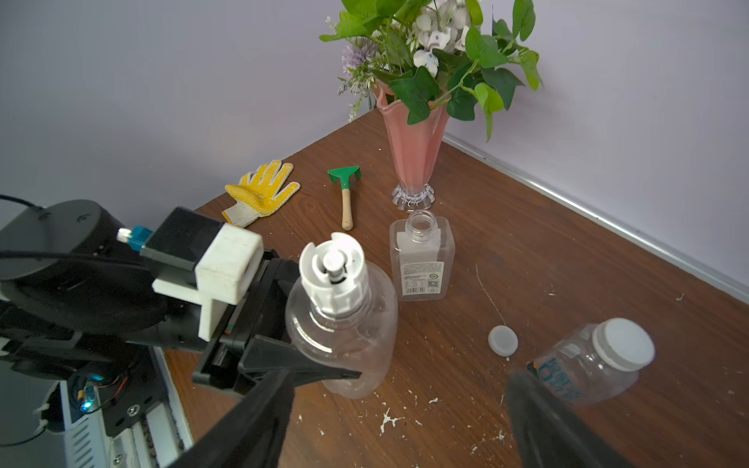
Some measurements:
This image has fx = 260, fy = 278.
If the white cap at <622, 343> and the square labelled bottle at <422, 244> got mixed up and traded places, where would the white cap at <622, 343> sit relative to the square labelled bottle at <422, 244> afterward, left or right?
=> left
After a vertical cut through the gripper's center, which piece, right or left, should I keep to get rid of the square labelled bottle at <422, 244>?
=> left
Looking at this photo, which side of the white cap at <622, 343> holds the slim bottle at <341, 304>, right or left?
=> left
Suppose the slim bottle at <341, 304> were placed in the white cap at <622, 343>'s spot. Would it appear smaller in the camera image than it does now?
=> yes
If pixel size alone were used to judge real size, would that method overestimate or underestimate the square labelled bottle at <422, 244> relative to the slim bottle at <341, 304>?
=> underestimate
